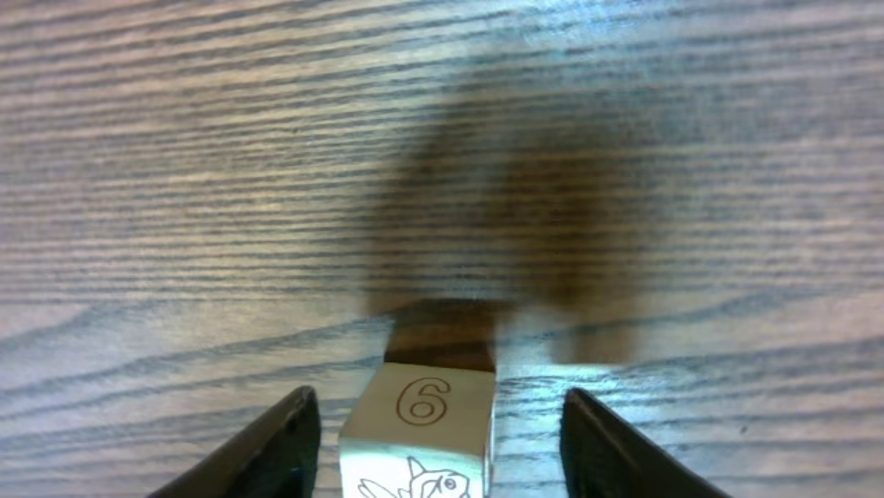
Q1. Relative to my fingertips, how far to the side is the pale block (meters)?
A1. About 0.004m left.

